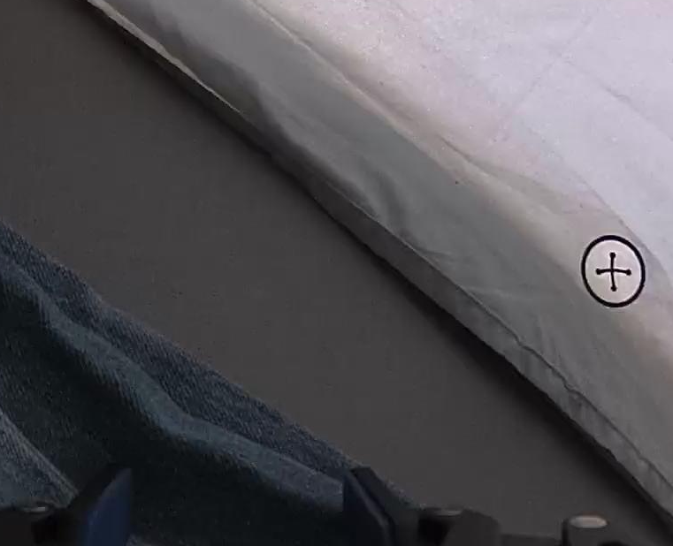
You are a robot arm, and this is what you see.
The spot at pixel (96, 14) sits 26.8 cm from the camera.
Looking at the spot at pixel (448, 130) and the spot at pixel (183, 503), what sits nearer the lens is the spot at pixel (183, 503).
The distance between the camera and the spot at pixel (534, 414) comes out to 23.5 cm.
